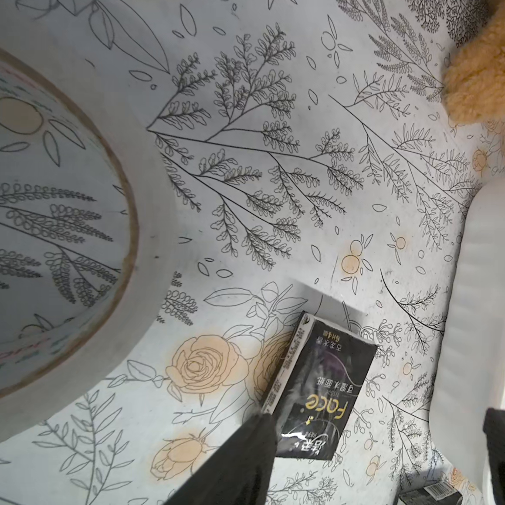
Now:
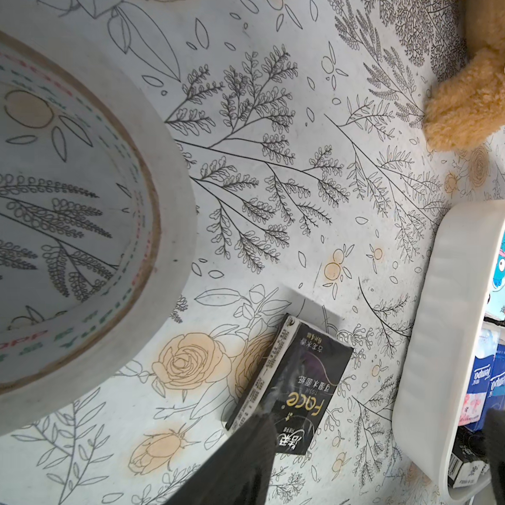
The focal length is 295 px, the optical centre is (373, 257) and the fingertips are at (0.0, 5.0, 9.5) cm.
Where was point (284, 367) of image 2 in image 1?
[301, 368]
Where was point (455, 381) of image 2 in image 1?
[495, 378]
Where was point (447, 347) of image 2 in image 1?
[484, 340]
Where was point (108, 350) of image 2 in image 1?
[91, 355]
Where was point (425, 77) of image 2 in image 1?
[442, 44]
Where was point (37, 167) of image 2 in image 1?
[32, 174]
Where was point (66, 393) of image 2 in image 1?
[48, 402]
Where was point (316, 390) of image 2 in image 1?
[338, 392]
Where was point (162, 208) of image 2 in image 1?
[137, 202]
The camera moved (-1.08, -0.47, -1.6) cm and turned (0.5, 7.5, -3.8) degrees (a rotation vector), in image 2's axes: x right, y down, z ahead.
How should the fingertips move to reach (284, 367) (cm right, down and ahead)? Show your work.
In image 1: (301, 368)
Lens distortion: small
Corrected for the turn = (301, 368) rotated by (-0.5, -7.5, 3.8) degrees = (250, 369)
Disparity in x = 250 − 284 = -34 px
Pixels from centre = 250 − 373 = -123 px
Depth = (focal length × move right − pixels from centre × move ahead) ÷ disparity = (295 × (-1.08) − (-123) × (-1.6)) ÷ (-34) = (-318.6 − 196.8) ÷ (-34) = -515.4 ÷ (-34) = 15.2 cm
Right of the camera ≈ -4.6 cm
Down from the camera ≈ 5.3 cm
From the fingertips = (right, down, depth) − fingertips = (-4.6, 5.3, 15.2) − (0.0, 5.0, 9.5) = (-4.6, 0.3, 5.7) cm
Between the fingers? no
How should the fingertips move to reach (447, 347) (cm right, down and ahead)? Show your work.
In image 1: (484, 340)
Lens distortion: small, but non-square pixels can throw off triangulation
Estimated depth ≈ 22.6 cm
Right of the camera ≈ 5.6 cm
Down from the camera ≈ 6.4 cm
From the fingertips = (right, down, depth) − fingertips = (5.6, 6.4, 22.6) − (0.0, 5.0, 9.5) = (5.6, 1.4, 13.1) cm
Between the fingers? no
